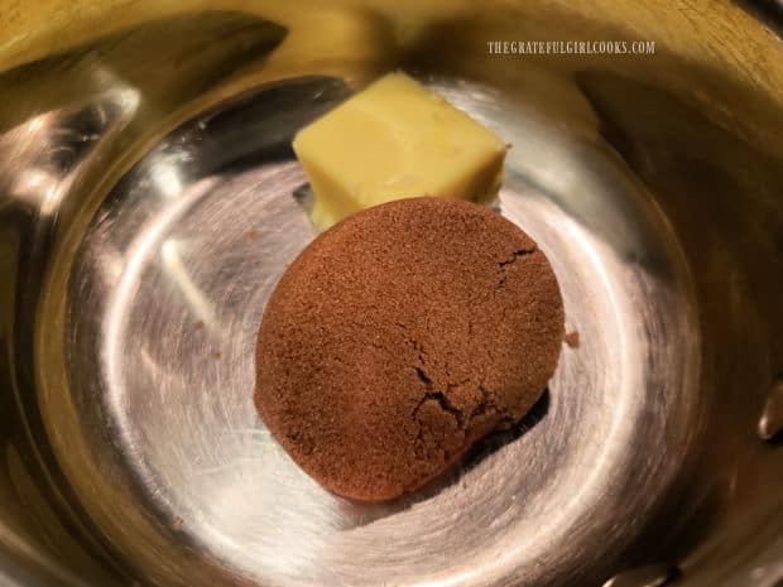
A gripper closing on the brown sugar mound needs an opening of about 2.5 in.
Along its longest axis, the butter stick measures 1.8 in.
